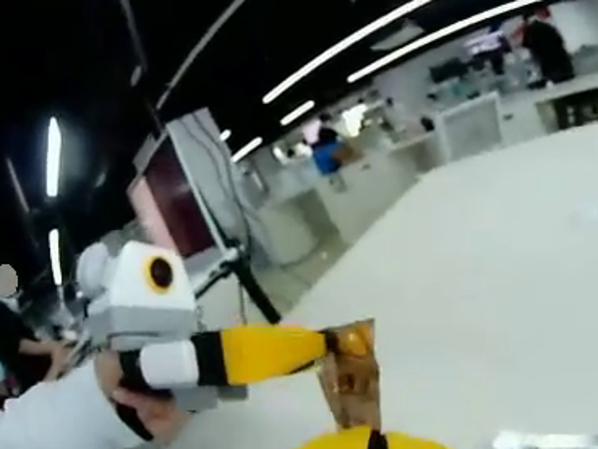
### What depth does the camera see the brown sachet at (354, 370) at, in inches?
About 4.8 inches.

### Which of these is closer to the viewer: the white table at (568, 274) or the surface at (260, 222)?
The white table at (568, 274) is closer to the camera.

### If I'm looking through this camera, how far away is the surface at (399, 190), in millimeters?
It's 2456 millimeters away.

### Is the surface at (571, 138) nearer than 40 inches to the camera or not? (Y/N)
Y

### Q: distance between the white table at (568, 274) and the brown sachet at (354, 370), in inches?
About 10.6 inches apart.

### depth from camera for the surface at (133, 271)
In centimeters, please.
The depth is 21.0 centimeters.

